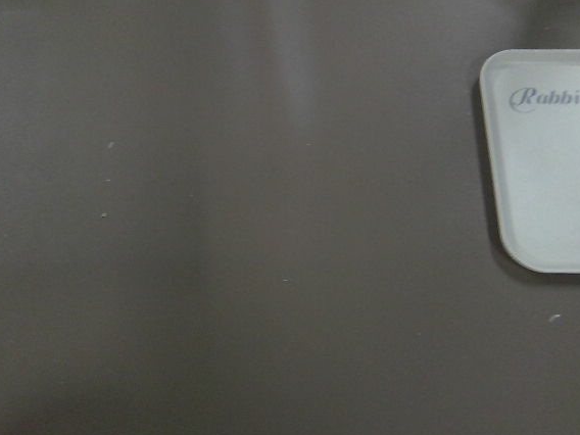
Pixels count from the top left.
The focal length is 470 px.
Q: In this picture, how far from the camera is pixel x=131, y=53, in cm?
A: Roughly 49.9 cm.
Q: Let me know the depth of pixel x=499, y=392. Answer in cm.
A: Looks like 36.8 cm.
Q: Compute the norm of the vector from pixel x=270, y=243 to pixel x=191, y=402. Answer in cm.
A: They're about 14.6 cm apart.
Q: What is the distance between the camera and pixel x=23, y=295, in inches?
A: Around 16.5 in.
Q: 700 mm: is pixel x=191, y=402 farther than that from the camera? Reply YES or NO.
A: NO
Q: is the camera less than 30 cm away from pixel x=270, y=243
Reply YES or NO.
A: NO
